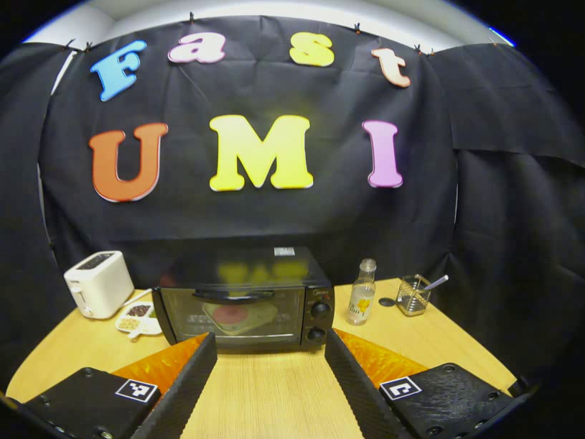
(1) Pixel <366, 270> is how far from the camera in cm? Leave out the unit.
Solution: 46.7
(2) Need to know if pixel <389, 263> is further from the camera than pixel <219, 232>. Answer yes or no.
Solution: yes
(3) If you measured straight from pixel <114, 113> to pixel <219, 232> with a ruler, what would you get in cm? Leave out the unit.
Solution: 64.8
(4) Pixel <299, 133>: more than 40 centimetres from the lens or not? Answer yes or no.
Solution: yes
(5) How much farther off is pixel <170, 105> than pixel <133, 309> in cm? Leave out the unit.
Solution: 15.3
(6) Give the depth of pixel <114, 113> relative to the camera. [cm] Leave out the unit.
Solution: 54.7
